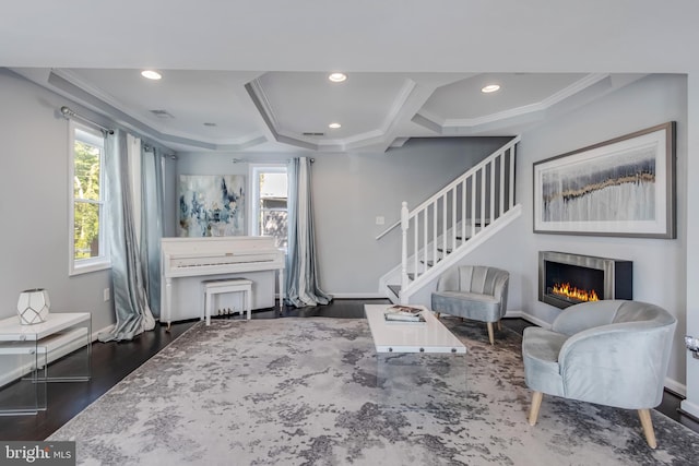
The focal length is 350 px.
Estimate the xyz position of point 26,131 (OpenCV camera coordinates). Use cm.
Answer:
(-251, -79, 270)

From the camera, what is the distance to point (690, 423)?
2.04 meters

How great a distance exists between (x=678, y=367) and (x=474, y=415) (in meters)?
1.61

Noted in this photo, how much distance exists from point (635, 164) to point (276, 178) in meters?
4.43

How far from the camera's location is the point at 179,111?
3822mm

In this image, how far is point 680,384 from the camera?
7.89 feet

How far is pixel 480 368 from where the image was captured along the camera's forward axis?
278 cm

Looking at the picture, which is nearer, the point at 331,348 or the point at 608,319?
the point at 608,319

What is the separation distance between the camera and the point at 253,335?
361 cm

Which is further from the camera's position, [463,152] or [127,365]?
[463,152]

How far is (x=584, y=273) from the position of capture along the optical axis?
3240mm

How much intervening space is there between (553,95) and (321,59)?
257cm

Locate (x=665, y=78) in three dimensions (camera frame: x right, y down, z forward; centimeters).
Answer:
(226, -111, 248)

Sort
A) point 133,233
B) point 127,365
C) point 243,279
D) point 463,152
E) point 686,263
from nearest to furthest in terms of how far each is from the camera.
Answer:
point 686,263 → point 127,365 → point 133,233 → point 243,279 → point 463,152

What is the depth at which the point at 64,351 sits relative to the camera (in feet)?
9.08

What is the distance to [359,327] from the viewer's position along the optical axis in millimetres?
3867

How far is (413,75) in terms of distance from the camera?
266 cm

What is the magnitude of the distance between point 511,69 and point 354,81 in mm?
1287

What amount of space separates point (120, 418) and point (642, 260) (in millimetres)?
3784

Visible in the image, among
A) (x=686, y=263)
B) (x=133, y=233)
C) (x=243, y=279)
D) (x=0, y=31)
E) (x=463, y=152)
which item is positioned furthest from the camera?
(x=463, y=152)

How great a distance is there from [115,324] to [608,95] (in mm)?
5283

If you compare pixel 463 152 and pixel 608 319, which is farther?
pixel 463 152

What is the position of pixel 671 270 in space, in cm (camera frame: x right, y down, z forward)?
(229, 26, 247)
